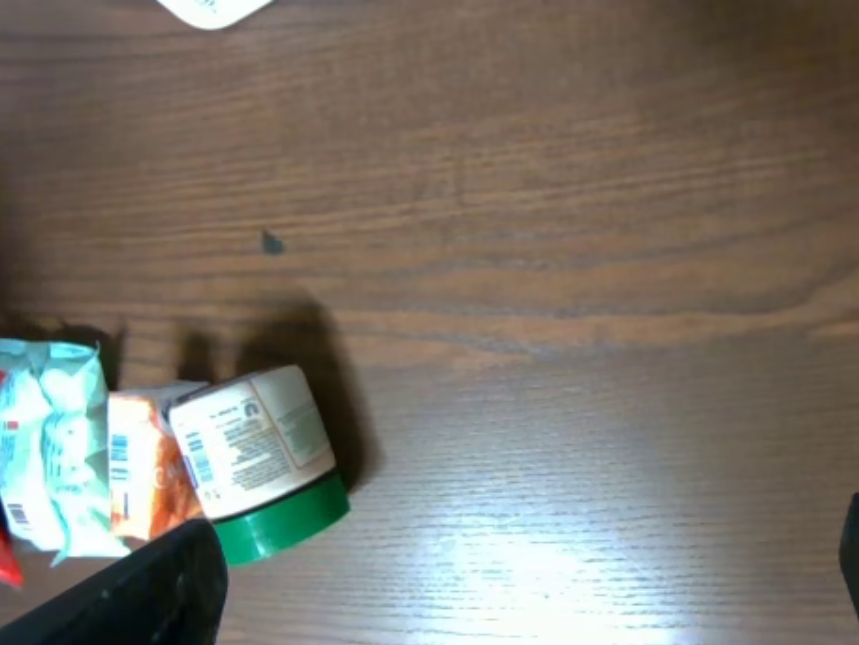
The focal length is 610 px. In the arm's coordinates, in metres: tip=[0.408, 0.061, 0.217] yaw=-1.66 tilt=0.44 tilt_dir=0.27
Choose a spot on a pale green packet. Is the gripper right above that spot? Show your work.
Pale green packet: at (47, 422)
Where the gripper would land: (589, 397)
Error right in the picture ≈ -0.303 m
Error up in the picture ≈ -0.020 m
Picture right, in the arm's axes = (cos(yaw), sin(yaw)) = (cos(-1.66), sin(-1.66)) = (-0.089, -0.996)
Picture up, in the arm's axes = (-sin(yaw), cos(yaw)) = (0.996, -0.089)
Move = error right * picture right + error up * picture up = -0.303 * (-0.089, -0.996) + (-0.020) * (0.996, -0.089) = (0.007, 0.304) m
New position = tip + move = (0.408, 0.061) + (0.007, 0.304) = (0.415, 0.365) m
Length of the move = sqrt(0.007^2 + 0.304^2) = 0.304 m
Lined up (within 0.02 m)? 0.304 >= 0.02, so no
